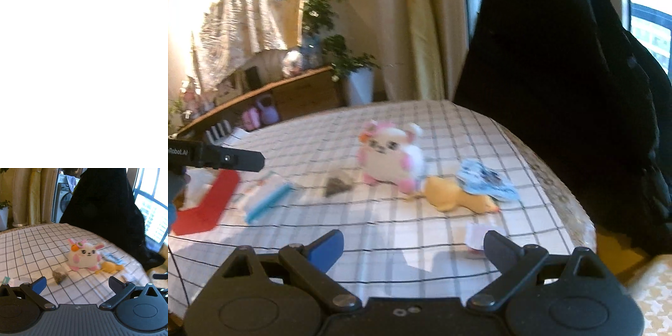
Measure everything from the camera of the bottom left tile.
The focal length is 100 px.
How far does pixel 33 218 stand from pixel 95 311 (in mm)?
1633

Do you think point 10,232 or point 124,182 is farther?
point 124,182

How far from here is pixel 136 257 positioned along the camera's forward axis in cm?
62.7

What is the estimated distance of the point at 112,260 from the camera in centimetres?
38.0

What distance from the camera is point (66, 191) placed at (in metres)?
1.49

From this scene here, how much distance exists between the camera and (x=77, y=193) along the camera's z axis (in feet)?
2.17

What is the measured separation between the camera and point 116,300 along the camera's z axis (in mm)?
63

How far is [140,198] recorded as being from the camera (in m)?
1.84

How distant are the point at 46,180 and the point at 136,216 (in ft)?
4.34

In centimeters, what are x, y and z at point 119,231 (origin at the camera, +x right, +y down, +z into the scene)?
(25.3, -14.4, 63.5)

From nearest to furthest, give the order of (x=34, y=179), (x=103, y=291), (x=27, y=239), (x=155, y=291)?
(x=155, y=291)
(x=103, y=291)
(x=27, y=239)
(x=34, y=179)

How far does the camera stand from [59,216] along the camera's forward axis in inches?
67.53

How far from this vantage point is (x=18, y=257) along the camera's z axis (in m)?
0.31

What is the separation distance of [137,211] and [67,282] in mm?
760

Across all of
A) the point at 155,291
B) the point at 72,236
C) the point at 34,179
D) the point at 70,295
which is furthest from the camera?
the point at 34,179

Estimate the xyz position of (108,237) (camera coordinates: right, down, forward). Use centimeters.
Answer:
(15.6, -9.1, 58.9)

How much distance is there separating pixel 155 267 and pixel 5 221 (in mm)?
2059

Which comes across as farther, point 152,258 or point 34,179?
point 34,179

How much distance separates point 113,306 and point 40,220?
169.8 cm

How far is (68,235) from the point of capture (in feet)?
1.66

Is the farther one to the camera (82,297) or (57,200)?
(57,200)

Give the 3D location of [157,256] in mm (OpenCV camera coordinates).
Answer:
(599, 32, 612)

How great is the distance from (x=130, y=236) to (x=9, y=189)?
187.7 centimetres
